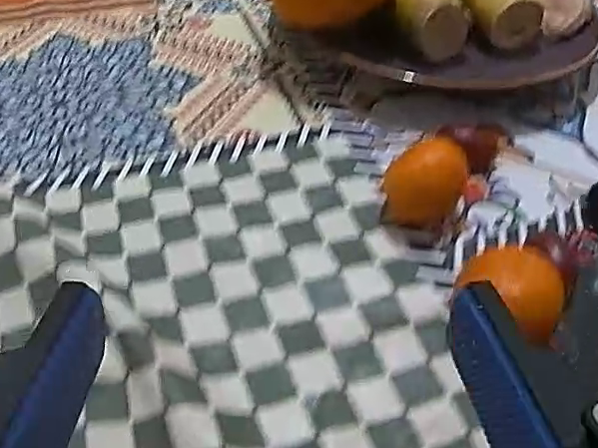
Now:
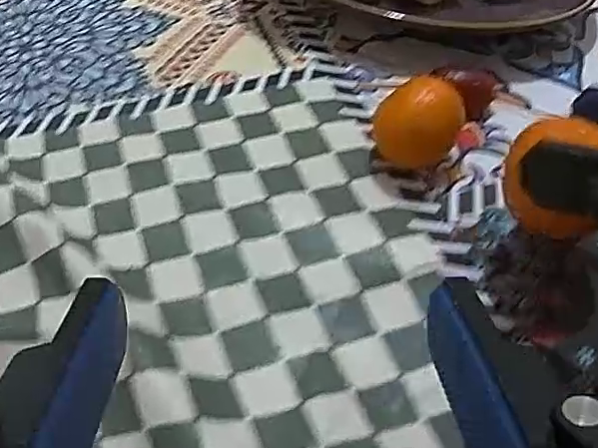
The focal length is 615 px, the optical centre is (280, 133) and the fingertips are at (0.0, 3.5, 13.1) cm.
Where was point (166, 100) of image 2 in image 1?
[193, 157]
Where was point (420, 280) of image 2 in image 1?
[426, 326]
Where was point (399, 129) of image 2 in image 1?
[407, 186]
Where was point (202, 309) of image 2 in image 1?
[228, 352]
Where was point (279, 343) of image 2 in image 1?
[297, 382]
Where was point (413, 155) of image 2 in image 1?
[420, 210]
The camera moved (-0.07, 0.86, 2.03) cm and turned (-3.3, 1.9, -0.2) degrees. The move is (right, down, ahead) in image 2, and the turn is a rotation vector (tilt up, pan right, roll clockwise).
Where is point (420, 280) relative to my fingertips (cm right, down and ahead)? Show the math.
In image 1: (426, 326)
Lens distortion: too large to triangulate
Depth by eye ≈ 18.6 cm
Right of the camera ≈ 4.4 cm
Down from the camera ≈ 4.7 cm
Offset = (right, down, depth) - fingertips = (4.4, 4.7, 18.6) - (0.0, 3.5, 13.1) = (4.4, 1.2, 5.5) cm
Between the fingers? no
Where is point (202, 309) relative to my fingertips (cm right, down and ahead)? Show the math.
In image 1: (228, 352)
Lens distortion: small
Corrected for the turn = (228, 352) rotated by (3.3, -1.9, 0.2) degrees = (208, 313)
Disparity in x = 208 - 202 = 6 px, too small to triangulate
Depth by eye ≈ 17.7 cm
Right of the camera ≈ -2.3 cm
Down from the camera ≈ 5.3 cm
Offset = (right, down, depth) - fingertips = (-2.3, 5.3, 17.7) - (0.0, 3.5, 13.1) = (-2.3, 1.8, 4.6) cm
Between the fingers? no
